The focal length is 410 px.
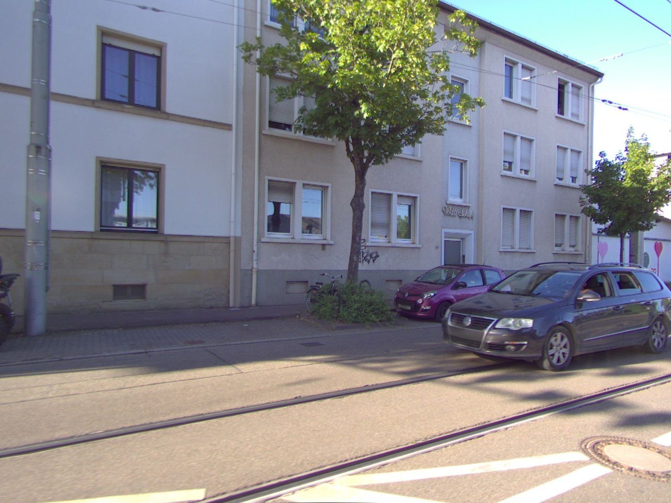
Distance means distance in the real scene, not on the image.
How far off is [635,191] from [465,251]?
7205 mm

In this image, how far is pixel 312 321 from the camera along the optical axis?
972 cm

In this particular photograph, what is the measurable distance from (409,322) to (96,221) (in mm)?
8113

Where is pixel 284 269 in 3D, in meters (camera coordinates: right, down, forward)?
(-1.57, 0.52, 12.53)

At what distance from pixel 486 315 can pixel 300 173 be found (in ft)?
25.5

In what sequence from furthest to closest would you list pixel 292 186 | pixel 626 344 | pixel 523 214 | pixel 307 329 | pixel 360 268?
pixel 523 214, pixel 360 268, pixel 292 186, pixel 307 329, pixel 626 344

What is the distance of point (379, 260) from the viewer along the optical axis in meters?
14.4

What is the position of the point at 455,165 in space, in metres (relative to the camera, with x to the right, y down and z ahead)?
(5.27, -3.61, 18.24)

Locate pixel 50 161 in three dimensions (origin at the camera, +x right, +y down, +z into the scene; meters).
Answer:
(-6.54, -2.00, 9.40)

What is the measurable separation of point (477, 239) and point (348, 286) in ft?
28.9

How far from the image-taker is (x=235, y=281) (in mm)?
11711

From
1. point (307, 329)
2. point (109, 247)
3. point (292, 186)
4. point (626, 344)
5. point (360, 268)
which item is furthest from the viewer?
point (360, 268)

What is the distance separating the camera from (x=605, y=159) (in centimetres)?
1740

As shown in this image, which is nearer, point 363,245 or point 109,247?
point 109,247

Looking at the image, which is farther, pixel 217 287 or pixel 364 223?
pixel 364 223

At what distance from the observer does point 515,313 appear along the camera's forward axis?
6.07m

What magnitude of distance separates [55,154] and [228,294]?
17.2 feet

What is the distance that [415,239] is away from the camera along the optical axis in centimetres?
1528

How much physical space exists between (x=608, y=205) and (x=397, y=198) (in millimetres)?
9821

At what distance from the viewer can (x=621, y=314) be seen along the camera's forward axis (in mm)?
6477

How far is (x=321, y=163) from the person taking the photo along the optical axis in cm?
1321

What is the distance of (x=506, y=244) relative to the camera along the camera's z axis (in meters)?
18.3

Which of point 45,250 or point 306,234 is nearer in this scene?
point 45,250
